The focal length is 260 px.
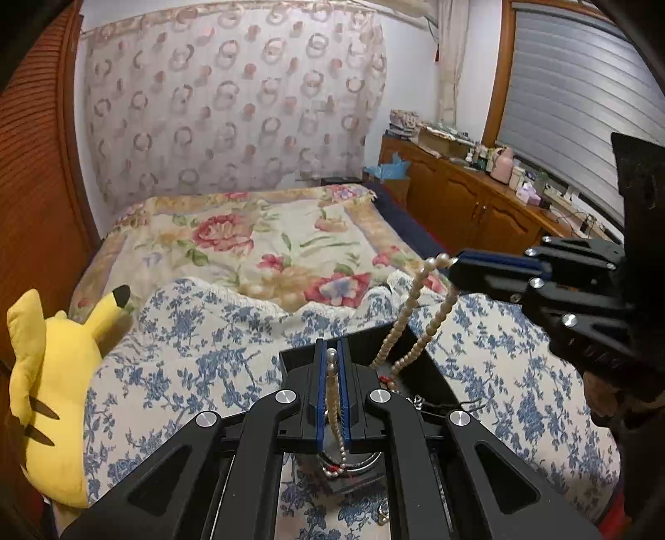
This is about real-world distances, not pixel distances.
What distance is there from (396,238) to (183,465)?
1047 mm

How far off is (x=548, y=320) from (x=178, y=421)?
290 mm

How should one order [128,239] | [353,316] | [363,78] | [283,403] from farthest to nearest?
[363,78] → [128,239] → [353,316] → [283,403]

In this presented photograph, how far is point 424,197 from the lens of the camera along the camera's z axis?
166.2 centimetres

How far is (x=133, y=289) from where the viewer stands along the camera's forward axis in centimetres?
60.1

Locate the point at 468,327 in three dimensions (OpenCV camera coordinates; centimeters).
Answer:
(19.2, 6.2, 32.2)

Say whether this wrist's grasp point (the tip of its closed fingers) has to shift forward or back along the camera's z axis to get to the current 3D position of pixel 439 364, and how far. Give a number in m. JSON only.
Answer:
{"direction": "forward", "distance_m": 0.144}

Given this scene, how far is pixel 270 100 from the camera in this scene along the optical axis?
1439mm

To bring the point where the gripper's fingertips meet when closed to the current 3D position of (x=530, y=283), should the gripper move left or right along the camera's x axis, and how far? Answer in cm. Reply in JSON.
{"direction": "right", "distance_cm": 9.4}

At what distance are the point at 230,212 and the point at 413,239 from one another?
0.812m

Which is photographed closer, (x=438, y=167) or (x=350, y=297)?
(x=350, y=297)

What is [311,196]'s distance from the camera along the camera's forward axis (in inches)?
48.26

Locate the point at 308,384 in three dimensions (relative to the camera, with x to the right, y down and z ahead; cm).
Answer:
(-0.9, 3.8, 8.9)

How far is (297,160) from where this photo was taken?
72.03 inches

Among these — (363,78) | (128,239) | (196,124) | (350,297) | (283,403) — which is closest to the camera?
(283,403)

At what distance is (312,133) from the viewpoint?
171.3 cm

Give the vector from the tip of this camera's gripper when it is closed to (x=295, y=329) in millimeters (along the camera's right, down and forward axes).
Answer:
(-89, 78, 482)

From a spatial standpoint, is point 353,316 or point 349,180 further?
point 349,180

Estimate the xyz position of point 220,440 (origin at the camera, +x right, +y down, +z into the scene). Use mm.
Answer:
(-34, 48, 61)

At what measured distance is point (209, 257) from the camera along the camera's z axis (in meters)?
0.799

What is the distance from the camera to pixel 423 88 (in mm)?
1678

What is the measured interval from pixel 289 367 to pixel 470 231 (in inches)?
58.79

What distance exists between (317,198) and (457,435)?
4.111 ft

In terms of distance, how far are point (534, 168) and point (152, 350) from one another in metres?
2.106

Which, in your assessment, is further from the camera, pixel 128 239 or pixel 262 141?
pixel 262 141

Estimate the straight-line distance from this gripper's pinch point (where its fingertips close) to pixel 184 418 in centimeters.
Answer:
18.5

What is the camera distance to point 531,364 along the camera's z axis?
0.907 ft
